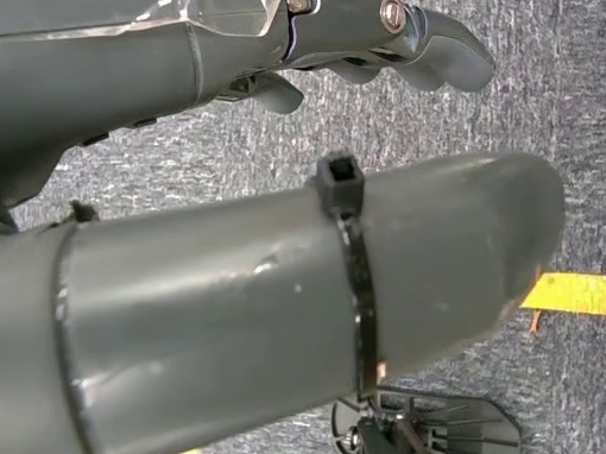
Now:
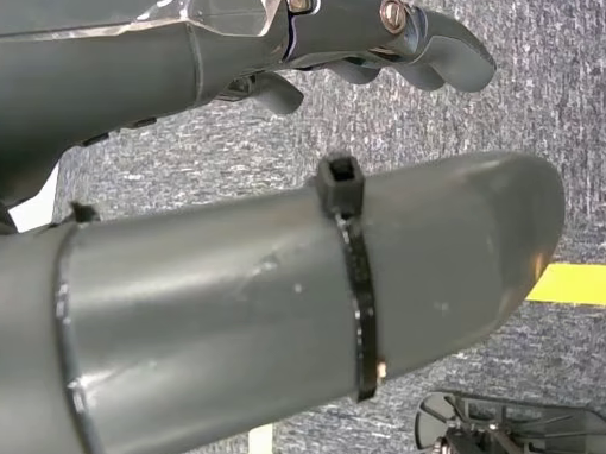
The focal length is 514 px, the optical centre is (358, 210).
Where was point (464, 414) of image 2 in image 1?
[376, 404]
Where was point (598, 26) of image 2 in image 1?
[508, 47]
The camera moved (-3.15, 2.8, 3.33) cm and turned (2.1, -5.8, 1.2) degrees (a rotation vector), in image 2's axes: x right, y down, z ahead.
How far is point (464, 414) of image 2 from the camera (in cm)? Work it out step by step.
In image 1: (376, 404)
Lens distortion: small
With the camera's turn undone = (376, 404) rotated by (-2.1, 5.8, -1.2) degrees = (433, 427)
Shift in x = 433 - 464 = -31 px
Pixels from centre = 433 - 358 = 75 px
Depth = (focal length * move right - pixels from centre * move ahead) / shift = (514 * (-3.15) - 75 * 3.33) / (-31) = (-1619.1 - 249.75) / (-31) = -1868.85 / (-31) = 60.3 cm
